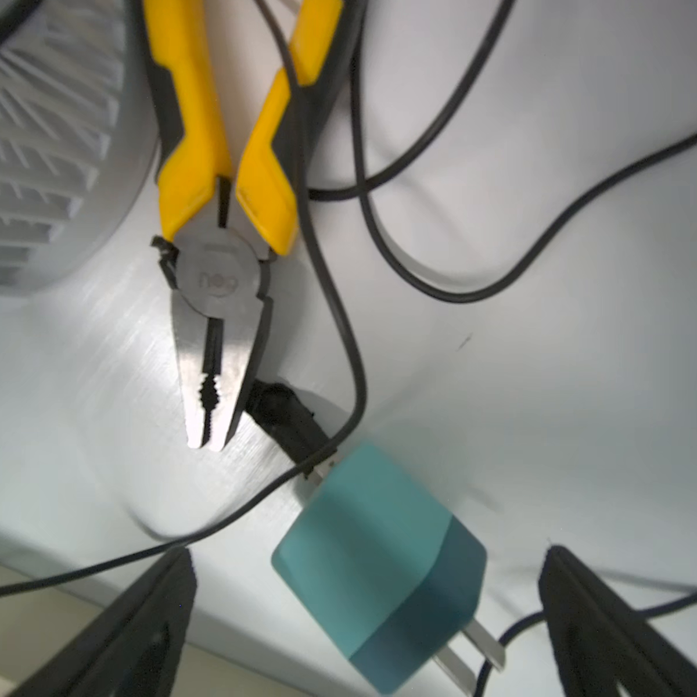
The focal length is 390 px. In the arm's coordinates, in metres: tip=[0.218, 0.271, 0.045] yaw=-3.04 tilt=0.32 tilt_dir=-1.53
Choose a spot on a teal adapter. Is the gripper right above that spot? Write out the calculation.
Teal adapter: at (381, 579)
Going straight down, the gripper lands at: (367, 561)
Gap right in the image ≈ 0.004 m
Gap up in the image ≈ -0.004 m
Image right, in the arm's axes = (cos(yaw), sin(yaw)) = (cos(-3.04), sin(-3.04)) = (-0.995, -0.101)
Image up, in the arm's axes = (-sin(yaw), cos(yaw)) = (0.101, -0.995)
Move = gap right × image right + gap up × image up = 0.004 × (-0.995, -0.101) + (-0.004) × (0.101, -0.995) = (-0.004, 0.004) m
Target = tip + move = (0.218, 0.271) + (-0.004, 0.004) = (0.214, 0.275) m
Distance to move = √((-0.004)² + 0.004²) = 0.006 m
Lined up (within 0.02 m)? 0.006 < 0.02, so yes
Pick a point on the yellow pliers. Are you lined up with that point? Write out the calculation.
Yellow pliers: at (214, 337)
Going straight down, the gripper lands at: (367, 561)
Gap right in the image ≈ -0.040 m
Gap up in the image ≈ 0.049 m
Image right, in the arm's axes = (cos(yaw), sin(yaw)) = (cos(-3.04), sin(-3.04)) = (-0.995, -0.101)
Image up, in the arm's axes = (-sin(yaw), cos(yaw)) = (0.101, -0.995)
Move = gap right × image right + gap up × image up = -0.040 × (-0.995, -0.101) + 0.049 × (0.101, -0.995) = (0.045, -0.045) m
Target = tip + move = (0.218, 0.271) + (0.045, -0.045) = (0.263, 0.226) m
Distance to move = √(0.045² + (-0.045)²) = 0.064 m
Lined up (within 0.02 m)? 0.064 ≥ 0.02, so no
